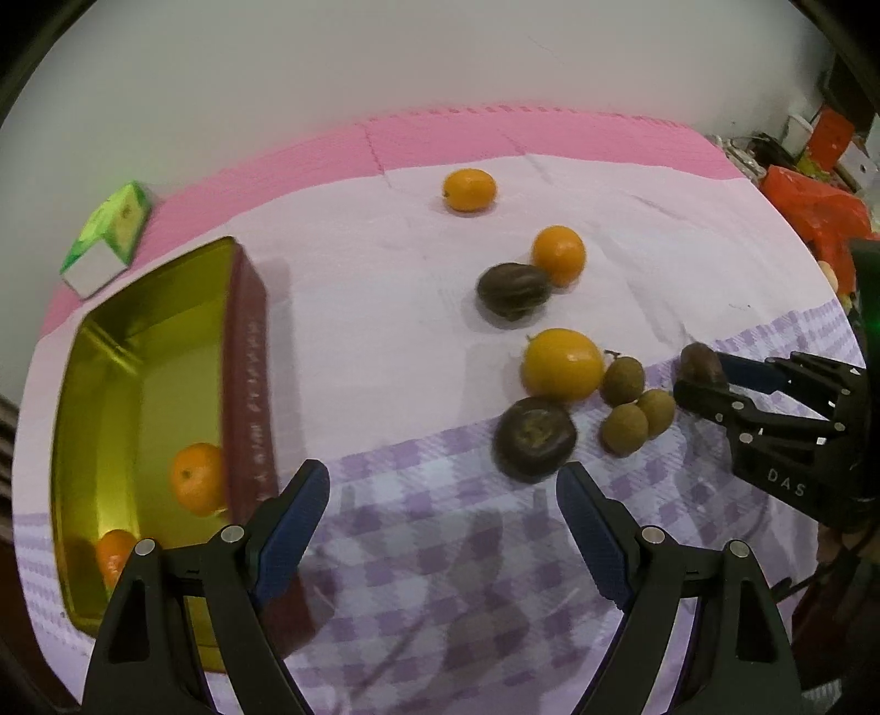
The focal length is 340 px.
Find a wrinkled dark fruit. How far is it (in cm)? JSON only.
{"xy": [511, 291], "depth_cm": 17.2}
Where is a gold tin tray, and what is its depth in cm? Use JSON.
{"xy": [166, 366], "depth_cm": 18.5}
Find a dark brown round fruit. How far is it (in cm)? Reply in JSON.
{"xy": [698, 363], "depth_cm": 15.1}
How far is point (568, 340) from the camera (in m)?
0.153
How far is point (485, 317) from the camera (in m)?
0.198
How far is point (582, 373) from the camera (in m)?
0.149
